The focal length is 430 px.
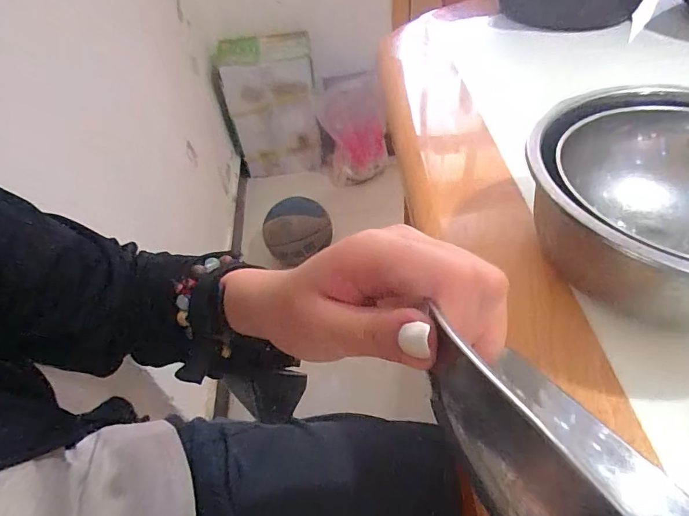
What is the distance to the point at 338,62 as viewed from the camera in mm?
1672

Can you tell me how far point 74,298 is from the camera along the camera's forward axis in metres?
0.303

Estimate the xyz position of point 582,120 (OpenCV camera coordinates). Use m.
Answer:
(0.184, -0.107, 0.334)

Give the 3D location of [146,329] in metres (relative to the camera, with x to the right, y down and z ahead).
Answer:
(-0.152, 0.055, 0.331)

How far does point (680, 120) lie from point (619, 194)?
7.4 cm

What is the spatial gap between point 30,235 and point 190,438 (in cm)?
25.0

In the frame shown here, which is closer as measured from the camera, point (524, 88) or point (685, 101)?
point (685, 101)

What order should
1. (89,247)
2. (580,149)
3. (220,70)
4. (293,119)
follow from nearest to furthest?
(89,247), (580,149), (220,70), (293,119)

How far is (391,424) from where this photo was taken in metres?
0.430

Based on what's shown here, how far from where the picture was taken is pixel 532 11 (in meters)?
0.741

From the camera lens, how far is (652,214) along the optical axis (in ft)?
1.056

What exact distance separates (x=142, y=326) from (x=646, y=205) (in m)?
0.391

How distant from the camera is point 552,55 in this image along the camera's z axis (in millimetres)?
816

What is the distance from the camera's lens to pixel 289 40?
138.6cm

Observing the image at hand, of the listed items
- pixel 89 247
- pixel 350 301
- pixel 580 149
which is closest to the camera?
pixel 350 301

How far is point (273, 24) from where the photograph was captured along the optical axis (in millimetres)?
1562

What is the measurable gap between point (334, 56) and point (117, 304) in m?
1.563

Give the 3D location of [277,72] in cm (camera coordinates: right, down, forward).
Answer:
(-20.8, -57.8, 134.5)

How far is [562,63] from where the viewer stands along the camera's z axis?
818 millimetres

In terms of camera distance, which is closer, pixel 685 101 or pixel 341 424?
pixel 685 101

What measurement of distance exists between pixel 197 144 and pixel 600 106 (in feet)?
3.279

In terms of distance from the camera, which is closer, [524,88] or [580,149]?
[580,149]

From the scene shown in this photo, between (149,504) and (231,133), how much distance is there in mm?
1355
